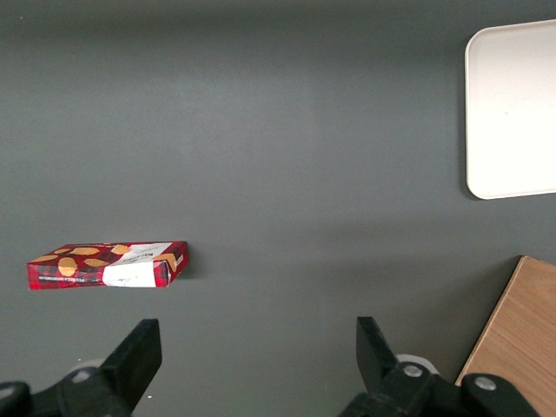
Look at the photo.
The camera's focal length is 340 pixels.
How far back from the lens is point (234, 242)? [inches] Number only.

22.6

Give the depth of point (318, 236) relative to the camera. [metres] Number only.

0.571

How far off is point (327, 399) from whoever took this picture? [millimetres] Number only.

625

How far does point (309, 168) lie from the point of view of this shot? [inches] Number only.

21.8

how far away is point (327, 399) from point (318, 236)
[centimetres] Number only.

31.2

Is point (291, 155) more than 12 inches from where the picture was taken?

yes

